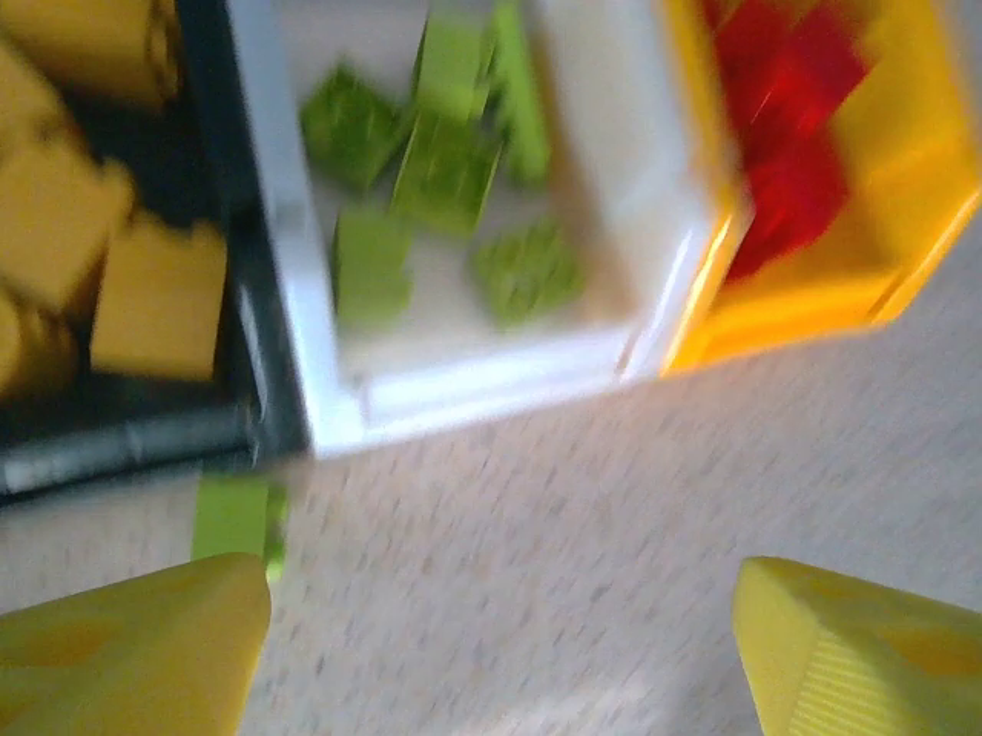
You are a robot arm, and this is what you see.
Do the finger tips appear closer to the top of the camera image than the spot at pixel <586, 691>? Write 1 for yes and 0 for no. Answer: 1
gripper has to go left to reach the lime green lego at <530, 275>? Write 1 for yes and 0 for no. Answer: 0
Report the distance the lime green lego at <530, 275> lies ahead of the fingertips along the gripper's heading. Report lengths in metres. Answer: approx. 0.139 m
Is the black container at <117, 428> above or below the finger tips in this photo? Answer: above
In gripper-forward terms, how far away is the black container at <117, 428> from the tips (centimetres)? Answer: approx. 5.9 cm
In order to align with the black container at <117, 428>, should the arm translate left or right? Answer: left
